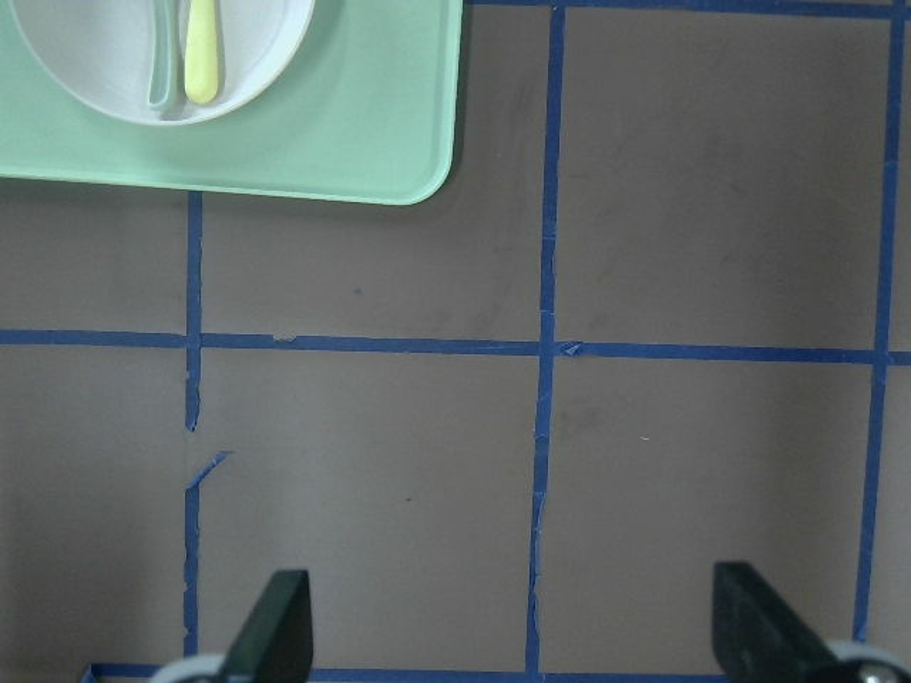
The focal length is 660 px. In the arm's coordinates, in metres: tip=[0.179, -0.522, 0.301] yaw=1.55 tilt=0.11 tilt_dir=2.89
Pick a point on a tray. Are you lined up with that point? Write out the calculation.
Tray: at (356, 121)
Where the gripper would land: (469, 429)
Error right in the picture ≈ -0.072 m
Error up in the picture ≈ 0.212 m
Picture right, in the arm's axes = (cos(yaw), sin(yaw)) = (cos(1.55), sin(1.55)) = (0.021, 1.000)
Picture up, in the arm's axes = (-sin(yaw), cos(yaw)) = (-1.000, 0.021)
Move = error right · picture right + error up · picture up = -0.072 · (0.021, 1.000) + 0.212 · (-1.000, 0.021) = (-0.214, -0.068) m
New position = tip + move = (0.179, -0.522) + (-0.214, -0.068) = (-0.035, -0.590) m
Length of the move = √((-0.214)² + (-0.068)²) = 0.225 m
Lined up (within 0.02 m)? 0.225 ≥ 0.02, so no
